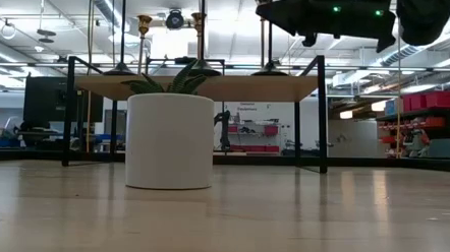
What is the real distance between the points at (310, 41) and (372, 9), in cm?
12.6
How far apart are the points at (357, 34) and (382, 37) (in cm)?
3.6
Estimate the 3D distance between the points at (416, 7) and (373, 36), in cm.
7.0
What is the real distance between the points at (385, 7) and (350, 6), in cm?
4.6
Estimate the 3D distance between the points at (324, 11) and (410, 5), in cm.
11.3
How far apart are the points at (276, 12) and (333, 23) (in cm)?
9.5
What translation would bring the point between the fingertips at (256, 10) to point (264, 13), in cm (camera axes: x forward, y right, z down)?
-1.8, 1.1, 1.1
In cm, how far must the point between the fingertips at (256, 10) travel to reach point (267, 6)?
2.5
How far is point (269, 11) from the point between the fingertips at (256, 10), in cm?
3.2
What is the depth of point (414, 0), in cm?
44.4
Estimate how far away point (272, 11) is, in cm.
55.5
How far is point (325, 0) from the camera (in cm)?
51.3
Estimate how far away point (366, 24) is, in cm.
48.9
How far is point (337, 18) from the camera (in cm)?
50.3
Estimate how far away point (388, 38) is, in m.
0.481
